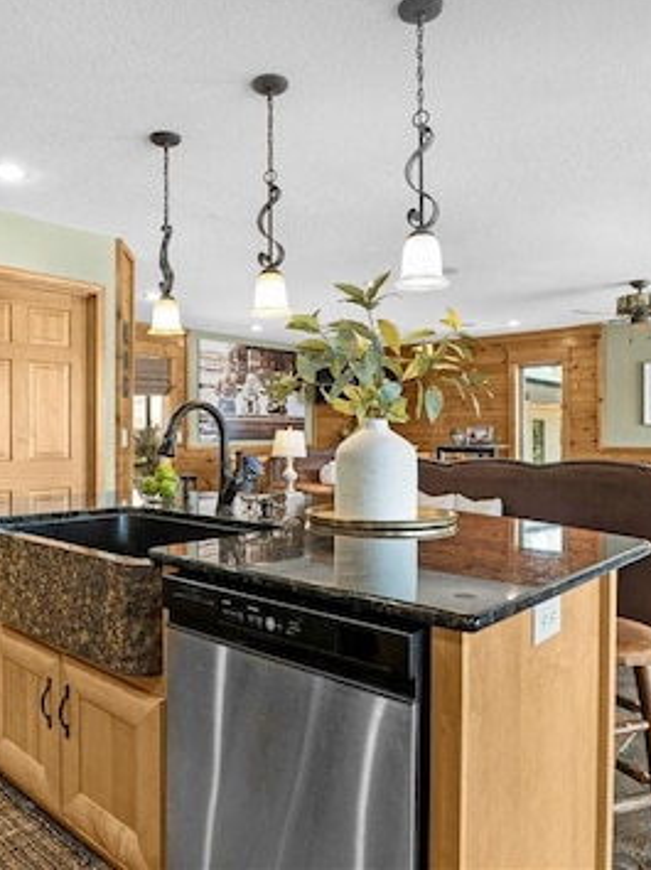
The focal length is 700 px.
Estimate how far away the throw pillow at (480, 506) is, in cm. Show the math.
Edge pixels: (456, 503), (504, 507)
Actual size ≈ 25.5 cm
Size in pixels = √((504 - 456)² + (507 - 503)²) = 48 px
Depth = focal length × actual size / size in pixels = 700 × 25.5 / 48 = 371.9 cm
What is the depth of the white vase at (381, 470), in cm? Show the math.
Edge pixels: (377, 418), (377, 522)
Actual size ≈ 26.1 cm
Size in pixels = 522 - 418 = 104 px
Depth = focal length × actual size / size in pixels = 700 × 26.1 / 104 = 175.7 cm
